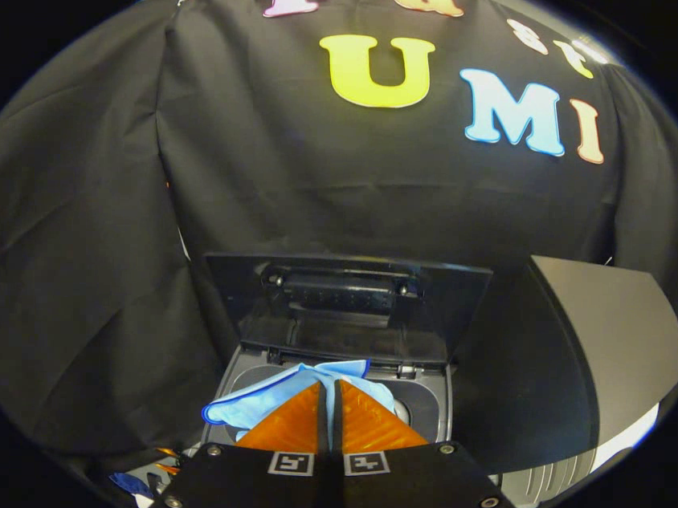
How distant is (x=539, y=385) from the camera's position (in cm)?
20.9

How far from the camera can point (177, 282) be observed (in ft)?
2.340

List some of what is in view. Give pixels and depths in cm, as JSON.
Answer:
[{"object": "blue cloth", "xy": [251, 403], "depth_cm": 14.1}, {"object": "washer", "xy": [430, 408], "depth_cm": 33.9}]

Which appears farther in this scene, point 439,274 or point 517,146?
point 517,146

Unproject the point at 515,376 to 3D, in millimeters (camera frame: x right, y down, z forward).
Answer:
(256, 196, 275)

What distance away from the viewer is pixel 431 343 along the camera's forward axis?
375 mm

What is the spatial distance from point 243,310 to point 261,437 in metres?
0.337

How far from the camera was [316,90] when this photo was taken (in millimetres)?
597

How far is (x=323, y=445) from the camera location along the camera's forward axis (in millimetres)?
72

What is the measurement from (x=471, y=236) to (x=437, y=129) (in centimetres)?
41.3

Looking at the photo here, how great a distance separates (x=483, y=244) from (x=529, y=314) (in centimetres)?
58.8

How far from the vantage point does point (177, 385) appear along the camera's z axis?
72.3cm

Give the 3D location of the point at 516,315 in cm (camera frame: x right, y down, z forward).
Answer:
(27.5, 10.3, 32.8)

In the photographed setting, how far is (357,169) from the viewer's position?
0.729 m

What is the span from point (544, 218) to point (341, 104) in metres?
0.805

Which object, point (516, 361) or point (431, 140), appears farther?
point (431, 140)

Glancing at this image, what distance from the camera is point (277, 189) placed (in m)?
0.735

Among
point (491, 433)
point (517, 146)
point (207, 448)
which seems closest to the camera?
point (207, 448)
